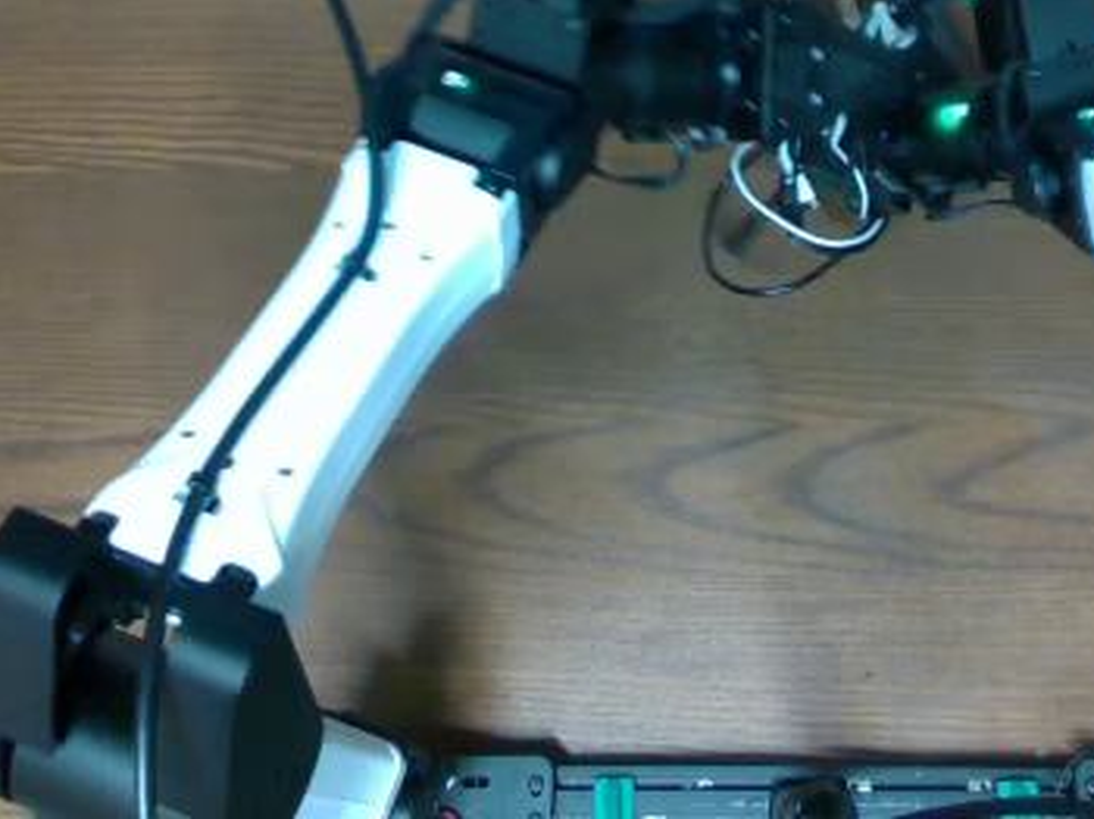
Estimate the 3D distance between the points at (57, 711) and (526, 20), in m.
0.298
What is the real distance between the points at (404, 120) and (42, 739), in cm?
23.9
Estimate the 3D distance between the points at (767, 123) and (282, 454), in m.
0.264
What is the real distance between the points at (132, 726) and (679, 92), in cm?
32.9
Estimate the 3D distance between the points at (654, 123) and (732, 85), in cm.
3.8
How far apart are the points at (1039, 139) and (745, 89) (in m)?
0.160
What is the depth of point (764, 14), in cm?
61.8
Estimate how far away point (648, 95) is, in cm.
61.9
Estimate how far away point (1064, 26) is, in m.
0.710
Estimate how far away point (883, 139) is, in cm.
78.6
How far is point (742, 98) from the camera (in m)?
0.638
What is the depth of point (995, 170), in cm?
78.9
